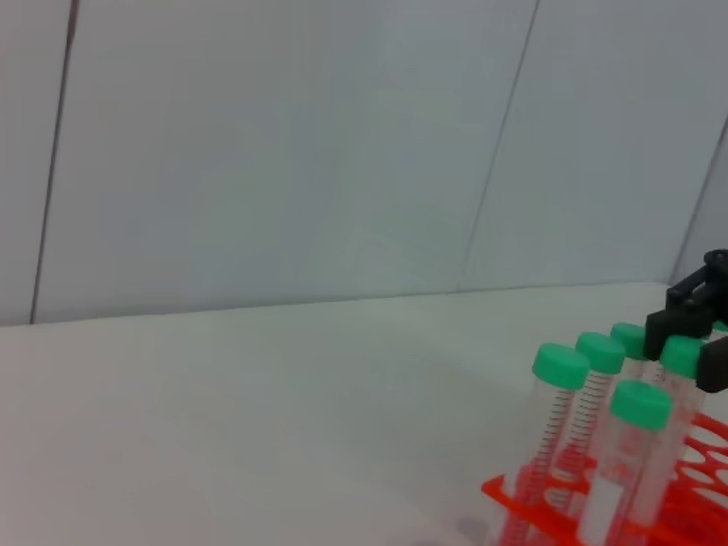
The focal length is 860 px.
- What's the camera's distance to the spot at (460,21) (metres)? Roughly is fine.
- It's 0.66 m away.
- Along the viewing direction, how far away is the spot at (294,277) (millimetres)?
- I'd estimate 658 mm.
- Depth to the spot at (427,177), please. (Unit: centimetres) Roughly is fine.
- Roughly 71 cm from the viewpoint.
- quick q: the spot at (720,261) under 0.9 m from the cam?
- yes
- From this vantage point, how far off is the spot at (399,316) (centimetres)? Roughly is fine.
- The spot at (399,316) sits about 71 cm away.
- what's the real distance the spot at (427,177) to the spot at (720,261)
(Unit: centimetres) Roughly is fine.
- I'd say 33 cm.
